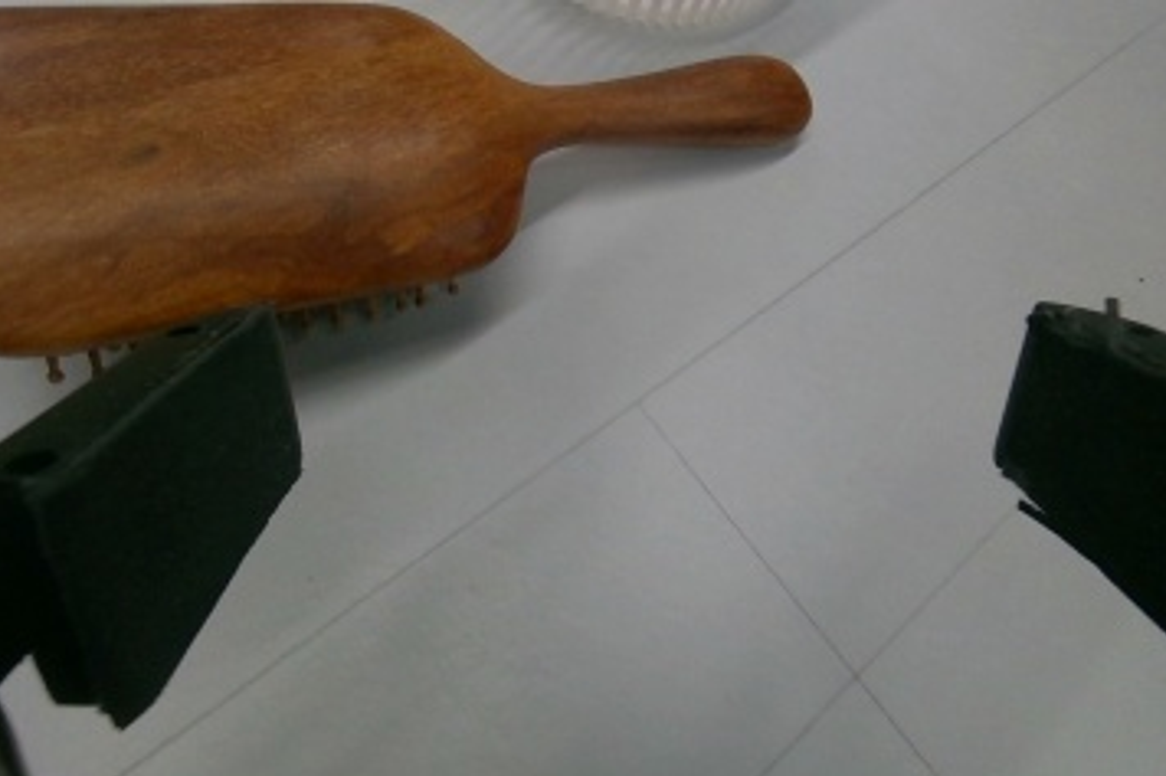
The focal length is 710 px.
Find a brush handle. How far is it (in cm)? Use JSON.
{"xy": [732, 103], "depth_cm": 21.4}
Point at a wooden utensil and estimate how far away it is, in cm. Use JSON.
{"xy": [191, 162], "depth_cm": 14.7}
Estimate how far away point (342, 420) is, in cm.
18.2
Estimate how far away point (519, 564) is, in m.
0.178
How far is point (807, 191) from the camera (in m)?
0.233
